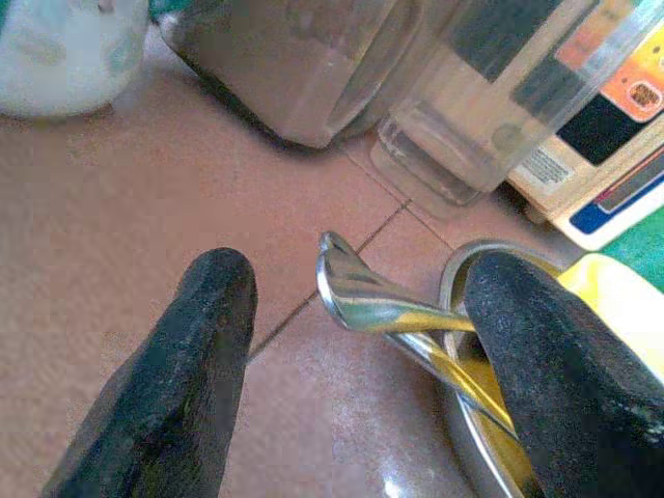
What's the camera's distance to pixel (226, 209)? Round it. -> It's about 18 cm away.
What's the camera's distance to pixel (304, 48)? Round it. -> It's about 18 cm away.
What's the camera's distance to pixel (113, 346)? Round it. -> It's about 12 cm away.
